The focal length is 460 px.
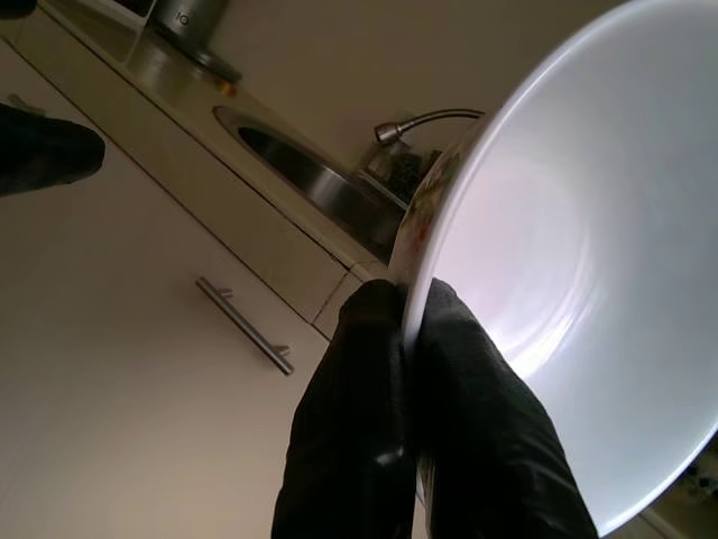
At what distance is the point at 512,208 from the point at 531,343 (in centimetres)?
4.9

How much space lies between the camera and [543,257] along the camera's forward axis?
14.6cm

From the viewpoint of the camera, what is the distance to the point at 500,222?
0.13m

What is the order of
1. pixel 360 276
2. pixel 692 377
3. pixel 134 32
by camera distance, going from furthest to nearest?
1. pixel 134 32
2. pixel 360 276
3. pixel 692 377

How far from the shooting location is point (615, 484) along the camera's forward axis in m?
0.14

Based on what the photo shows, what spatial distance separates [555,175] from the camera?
133 millimetres

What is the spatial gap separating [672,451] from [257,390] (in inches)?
16.24

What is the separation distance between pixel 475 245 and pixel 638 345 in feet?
0.24

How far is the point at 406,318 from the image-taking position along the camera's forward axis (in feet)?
0.23

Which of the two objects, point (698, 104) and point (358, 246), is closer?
point (698, 104)

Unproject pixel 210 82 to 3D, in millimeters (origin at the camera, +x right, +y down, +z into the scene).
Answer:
(-289, -351, 883)

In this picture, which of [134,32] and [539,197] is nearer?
[539,197]

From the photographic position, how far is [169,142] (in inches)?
20.68

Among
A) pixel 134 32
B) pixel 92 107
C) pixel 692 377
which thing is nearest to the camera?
pixel 692 377

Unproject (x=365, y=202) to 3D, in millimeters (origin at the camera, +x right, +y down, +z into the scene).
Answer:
(12, -123, 921)

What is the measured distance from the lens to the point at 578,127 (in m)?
0.12

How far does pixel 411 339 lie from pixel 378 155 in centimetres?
93.6

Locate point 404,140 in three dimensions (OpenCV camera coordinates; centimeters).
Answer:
(9.5, -25.8, 96.0)

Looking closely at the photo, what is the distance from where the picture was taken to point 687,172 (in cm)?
13.1

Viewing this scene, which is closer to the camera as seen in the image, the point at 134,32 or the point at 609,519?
the point at 609,519

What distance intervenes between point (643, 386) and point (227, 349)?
1.411ft

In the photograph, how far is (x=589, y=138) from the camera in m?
0.12

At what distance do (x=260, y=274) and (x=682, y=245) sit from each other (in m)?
0.40
